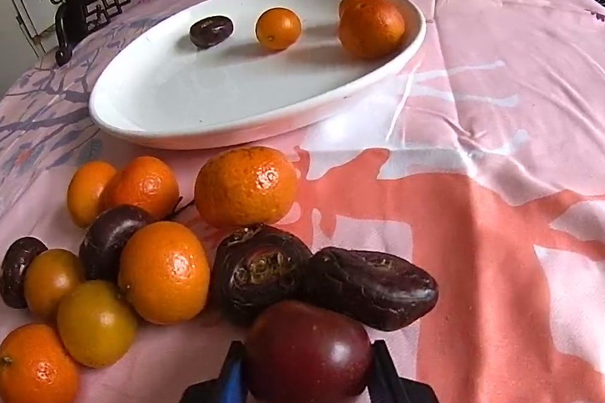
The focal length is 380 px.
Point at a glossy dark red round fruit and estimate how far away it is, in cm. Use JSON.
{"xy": [307, 361], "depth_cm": 10.1}
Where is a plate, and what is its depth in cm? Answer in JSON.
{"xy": [173, 95], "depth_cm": 25.9}
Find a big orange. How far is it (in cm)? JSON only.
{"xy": [162, 279], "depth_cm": 13.1}
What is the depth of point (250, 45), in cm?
28.4
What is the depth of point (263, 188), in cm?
15.1
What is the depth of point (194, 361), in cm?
14.3
